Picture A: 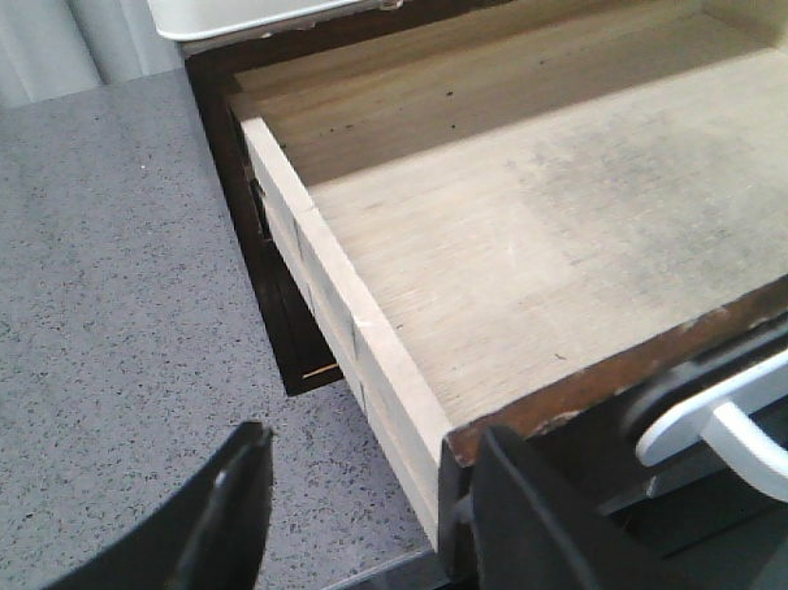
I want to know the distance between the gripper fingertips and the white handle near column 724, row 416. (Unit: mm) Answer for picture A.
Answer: 106
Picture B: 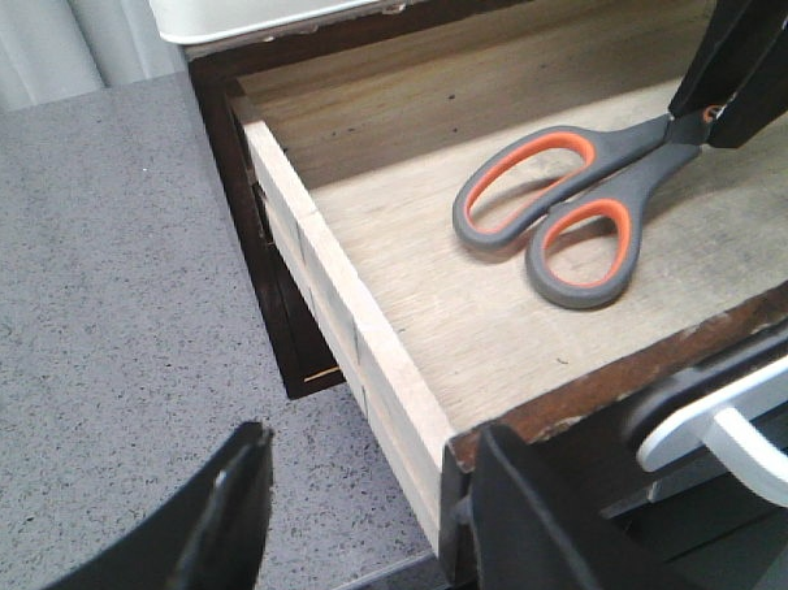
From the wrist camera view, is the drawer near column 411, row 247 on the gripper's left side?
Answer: no
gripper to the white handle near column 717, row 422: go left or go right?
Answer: right
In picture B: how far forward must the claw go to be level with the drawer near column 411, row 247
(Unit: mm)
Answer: 175
